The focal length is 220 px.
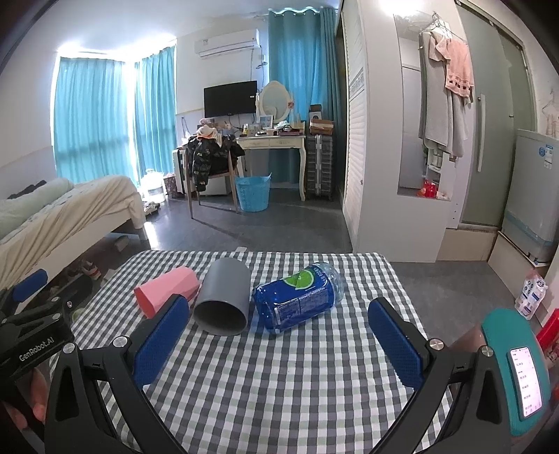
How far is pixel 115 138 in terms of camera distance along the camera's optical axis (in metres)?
2.355

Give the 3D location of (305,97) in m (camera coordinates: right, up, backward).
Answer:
(0.302, 1.630, -2.169)

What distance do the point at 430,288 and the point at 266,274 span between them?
1096mm

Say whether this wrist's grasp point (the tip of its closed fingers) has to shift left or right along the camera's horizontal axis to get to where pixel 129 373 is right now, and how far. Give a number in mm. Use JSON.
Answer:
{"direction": "left", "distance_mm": 49}

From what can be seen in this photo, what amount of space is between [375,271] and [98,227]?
5.201ft

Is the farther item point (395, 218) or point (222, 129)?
point (222, 129)

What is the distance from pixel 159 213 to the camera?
215.5cm

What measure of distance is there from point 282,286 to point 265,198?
185.6 centimetres

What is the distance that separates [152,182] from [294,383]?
297.6 cm

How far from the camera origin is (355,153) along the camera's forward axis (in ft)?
4.395

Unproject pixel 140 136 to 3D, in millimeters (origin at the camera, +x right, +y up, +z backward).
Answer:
(-2339, 1660, -2785)

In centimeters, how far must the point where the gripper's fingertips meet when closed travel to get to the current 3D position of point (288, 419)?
15.5

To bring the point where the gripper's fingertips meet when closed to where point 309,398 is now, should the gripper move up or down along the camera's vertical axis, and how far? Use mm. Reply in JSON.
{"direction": "down", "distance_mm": 141}

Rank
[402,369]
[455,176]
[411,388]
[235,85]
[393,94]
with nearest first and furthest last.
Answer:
[402,369] → [411,388] → [393,94] → [455,176] → [235,85]

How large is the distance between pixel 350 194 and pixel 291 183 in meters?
1.228

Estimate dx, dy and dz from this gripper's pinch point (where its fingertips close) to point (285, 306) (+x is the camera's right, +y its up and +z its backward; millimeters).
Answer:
(6, -48, -115)

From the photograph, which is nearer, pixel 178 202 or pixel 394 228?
pixel 394 228

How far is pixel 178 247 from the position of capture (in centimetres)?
150.1

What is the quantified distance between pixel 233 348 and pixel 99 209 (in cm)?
146.5

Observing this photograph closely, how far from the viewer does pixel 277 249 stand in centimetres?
146.8

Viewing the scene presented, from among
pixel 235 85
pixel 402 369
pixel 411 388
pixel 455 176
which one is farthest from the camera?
pixel 235 85

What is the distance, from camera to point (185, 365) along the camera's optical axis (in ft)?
0.707

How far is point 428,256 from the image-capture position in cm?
118.2

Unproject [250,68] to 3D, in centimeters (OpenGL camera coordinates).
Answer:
(-36.9, 206.9, -207.9)

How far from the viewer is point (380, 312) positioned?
0.090 meters

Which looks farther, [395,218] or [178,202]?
[178,202]

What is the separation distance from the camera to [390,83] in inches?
30.80
